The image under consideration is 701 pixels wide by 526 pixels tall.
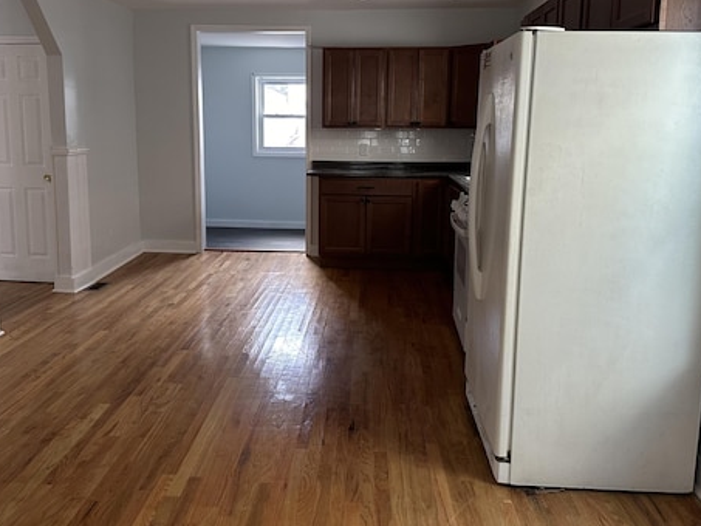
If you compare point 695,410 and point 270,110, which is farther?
point 270,110

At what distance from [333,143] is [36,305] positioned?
3147mm

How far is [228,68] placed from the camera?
8.15m

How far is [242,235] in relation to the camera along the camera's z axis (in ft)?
25.9

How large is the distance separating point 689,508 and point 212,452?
1.81m

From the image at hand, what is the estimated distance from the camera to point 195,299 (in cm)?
502

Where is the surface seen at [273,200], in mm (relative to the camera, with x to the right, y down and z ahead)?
(-1019, -826, 8489)

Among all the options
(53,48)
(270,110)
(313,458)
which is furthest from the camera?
(270,110)

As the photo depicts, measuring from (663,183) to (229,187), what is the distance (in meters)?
6.77

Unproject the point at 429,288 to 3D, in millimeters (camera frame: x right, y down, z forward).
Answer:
(656, 209, 5498)

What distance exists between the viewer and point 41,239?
5.26 m

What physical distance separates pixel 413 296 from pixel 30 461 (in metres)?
3.23

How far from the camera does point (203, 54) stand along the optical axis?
26.5 ft

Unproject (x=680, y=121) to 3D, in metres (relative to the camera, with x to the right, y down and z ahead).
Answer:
(1.12, -0.48, 2.24)

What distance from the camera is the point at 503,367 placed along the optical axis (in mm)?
2480

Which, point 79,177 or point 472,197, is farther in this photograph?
point 79,177

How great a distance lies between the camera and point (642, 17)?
2.37 metres

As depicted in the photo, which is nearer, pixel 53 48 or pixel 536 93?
pixel 536 93

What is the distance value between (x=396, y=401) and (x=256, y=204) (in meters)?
5.63

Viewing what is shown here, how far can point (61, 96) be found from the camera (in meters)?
4.89

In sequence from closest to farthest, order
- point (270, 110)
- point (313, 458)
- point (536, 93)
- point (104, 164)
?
point (536, 93) → point (313, 458) → point (104, 164) → point (270, 110)

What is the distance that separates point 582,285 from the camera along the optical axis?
7.83 feet

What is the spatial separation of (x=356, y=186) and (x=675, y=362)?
3.90 m
